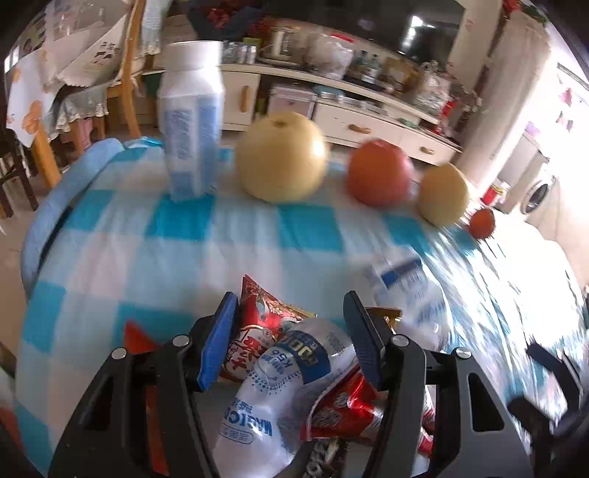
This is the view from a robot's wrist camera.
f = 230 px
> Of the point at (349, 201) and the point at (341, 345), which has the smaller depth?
the point at (341, 345)
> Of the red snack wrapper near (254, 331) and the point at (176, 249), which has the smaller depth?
the red snack wrapper near (254, 331)
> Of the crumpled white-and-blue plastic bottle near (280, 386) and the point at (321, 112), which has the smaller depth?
the crumpled white-and-blue plastic bottle near (280, 386)
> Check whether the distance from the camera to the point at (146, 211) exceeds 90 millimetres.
yes
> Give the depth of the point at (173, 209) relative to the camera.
175 millimetres
